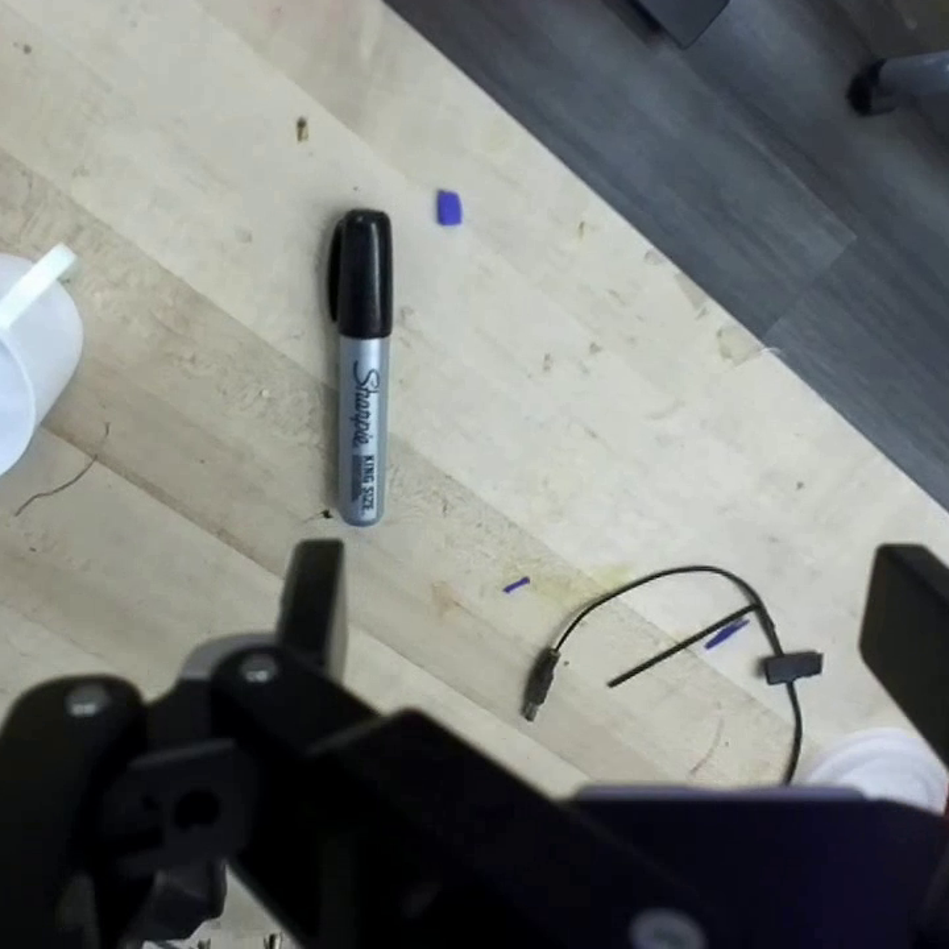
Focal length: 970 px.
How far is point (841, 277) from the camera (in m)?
1.39
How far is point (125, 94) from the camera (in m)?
0.37
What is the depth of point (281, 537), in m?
0.46
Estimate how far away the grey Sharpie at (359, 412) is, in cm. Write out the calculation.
Physical size ≈ 13.7 cm
Endpoints: (359, 210), (359, 525)
Size in pixels = 525 - 210 = 315 px
Depth = focal length · physical size / size in pixels = 970 · 13.7 / 315 = 42.2 cm
